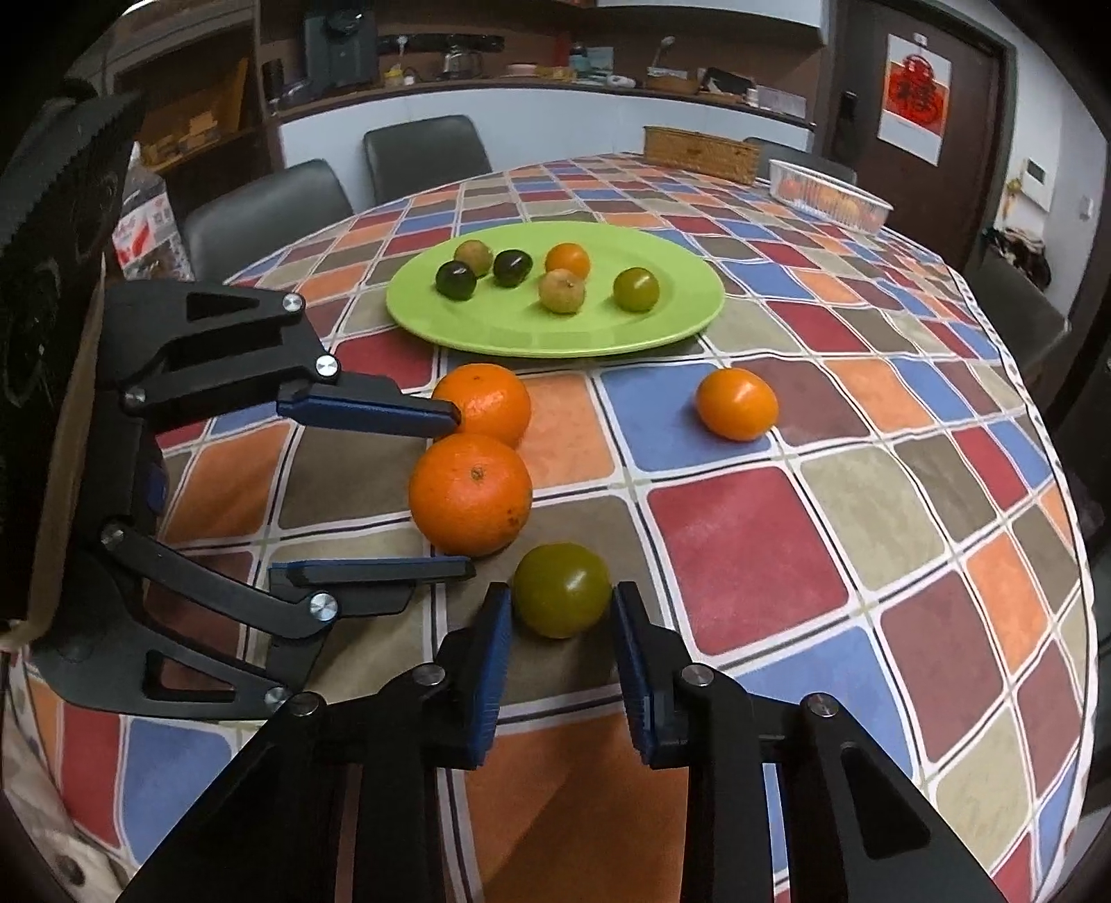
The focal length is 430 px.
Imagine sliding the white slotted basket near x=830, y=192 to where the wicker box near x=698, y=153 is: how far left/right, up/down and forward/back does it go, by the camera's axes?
Left by 6.2 inches, up by 8.4 inches, forward by 7.8 inches.
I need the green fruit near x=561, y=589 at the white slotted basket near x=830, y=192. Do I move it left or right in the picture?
Right.
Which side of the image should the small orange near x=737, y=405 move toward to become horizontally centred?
Left.
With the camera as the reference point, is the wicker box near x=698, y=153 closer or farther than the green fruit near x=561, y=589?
Farther.
